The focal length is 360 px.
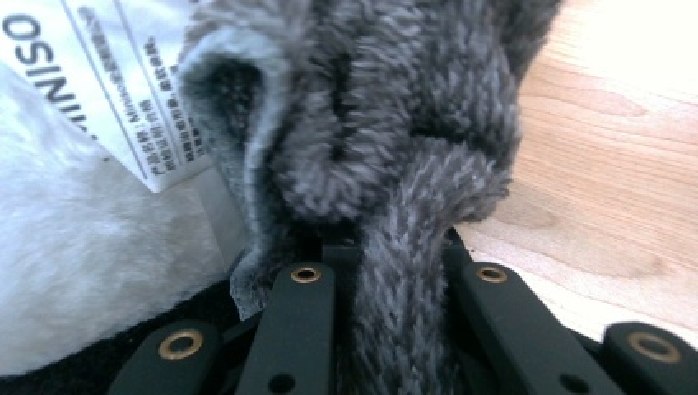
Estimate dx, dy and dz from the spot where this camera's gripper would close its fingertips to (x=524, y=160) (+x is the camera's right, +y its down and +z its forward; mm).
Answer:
(61, -21, 28)

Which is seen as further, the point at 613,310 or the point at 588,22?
the point at 588,22

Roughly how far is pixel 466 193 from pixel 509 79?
2.7 cm

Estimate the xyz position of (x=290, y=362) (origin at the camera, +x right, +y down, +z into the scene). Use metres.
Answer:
(-0.008, 0.024, 0.051)

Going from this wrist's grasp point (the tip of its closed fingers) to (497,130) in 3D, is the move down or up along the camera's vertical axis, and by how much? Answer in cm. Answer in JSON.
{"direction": "up", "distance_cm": 2.2}

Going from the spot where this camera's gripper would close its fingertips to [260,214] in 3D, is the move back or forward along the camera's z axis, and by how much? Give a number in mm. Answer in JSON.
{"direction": "back", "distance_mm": 29}

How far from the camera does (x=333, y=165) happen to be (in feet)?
0.263

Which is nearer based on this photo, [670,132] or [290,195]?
[290,195]

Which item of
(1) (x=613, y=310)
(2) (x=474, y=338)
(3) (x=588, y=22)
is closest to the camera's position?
(2) (x=474, y=338)

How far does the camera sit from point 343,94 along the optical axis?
0.078 meters

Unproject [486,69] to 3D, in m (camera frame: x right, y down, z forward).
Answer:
(0.030, -0.028, 0.078)

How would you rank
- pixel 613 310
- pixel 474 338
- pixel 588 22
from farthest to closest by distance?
1. pixel 588 22
2. pixel 613 310
3. pixel 474 338

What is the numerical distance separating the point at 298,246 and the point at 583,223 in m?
0.103

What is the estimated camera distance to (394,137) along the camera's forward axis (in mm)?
78

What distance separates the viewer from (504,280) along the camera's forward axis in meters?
0.071

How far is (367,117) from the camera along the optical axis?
7.8cm

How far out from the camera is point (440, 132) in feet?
0.270

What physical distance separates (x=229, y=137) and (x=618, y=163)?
137 mm

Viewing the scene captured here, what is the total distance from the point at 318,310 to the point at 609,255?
11.1 centimetres

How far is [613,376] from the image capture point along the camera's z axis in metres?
0.056

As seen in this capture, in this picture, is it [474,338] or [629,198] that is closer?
[474,338]

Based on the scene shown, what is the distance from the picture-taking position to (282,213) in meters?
0.085

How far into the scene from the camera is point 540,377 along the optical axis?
0.156 feet

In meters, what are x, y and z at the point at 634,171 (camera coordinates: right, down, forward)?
(0.105, -0.009, 0.130)

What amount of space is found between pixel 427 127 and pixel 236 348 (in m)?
0.060

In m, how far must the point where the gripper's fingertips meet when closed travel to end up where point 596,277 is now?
0.077

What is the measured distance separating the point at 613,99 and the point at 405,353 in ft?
0.462
